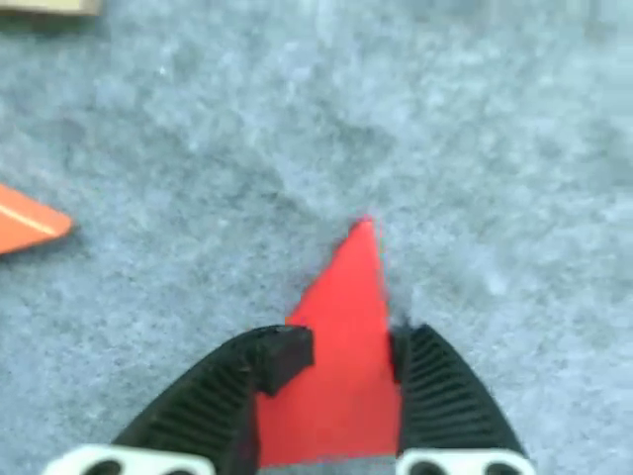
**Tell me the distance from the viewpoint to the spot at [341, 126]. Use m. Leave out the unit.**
0.102

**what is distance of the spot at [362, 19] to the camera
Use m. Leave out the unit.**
0.093

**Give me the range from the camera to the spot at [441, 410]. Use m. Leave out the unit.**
0.088

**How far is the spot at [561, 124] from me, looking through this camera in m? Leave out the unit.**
0.100

